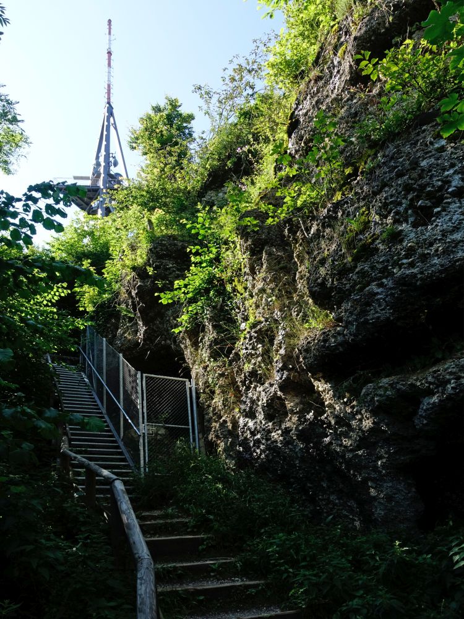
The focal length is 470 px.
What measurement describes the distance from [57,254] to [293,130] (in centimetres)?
985

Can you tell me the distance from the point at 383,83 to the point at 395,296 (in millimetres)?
3484

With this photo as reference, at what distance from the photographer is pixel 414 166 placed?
549cm

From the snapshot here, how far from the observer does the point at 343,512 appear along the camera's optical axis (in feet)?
18.7

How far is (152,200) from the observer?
48.4 feet

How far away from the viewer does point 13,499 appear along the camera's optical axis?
3639 millimetres

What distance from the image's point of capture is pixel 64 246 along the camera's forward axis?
19.2m

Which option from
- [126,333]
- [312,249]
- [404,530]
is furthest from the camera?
[126,333]

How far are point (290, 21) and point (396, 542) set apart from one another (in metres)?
9.61

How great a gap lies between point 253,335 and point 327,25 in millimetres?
5710

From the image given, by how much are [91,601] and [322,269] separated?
4352 mm

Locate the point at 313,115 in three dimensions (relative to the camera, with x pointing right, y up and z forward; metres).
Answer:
(1.38, 3.27, 7.98)

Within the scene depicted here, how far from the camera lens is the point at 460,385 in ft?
14.6

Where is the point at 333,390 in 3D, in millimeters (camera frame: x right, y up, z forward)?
(1248, -1004, 5840)

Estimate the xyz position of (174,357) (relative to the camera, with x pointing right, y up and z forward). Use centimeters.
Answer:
(-145, -121, 1199)

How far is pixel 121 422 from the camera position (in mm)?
9914

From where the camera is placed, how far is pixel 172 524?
6.36 metres

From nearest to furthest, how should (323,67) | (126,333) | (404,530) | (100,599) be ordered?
(100,599)
(404,530)
(323,67)
(126,333)

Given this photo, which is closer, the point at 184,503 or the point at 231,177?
the point at 184,503

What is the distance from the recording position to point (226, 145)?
14.1 meters

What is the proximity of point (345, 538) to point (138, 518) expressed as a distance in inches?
112

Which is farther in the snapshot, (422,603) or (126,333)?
(126,333)

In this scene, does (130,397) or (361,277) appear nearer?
(361,277)
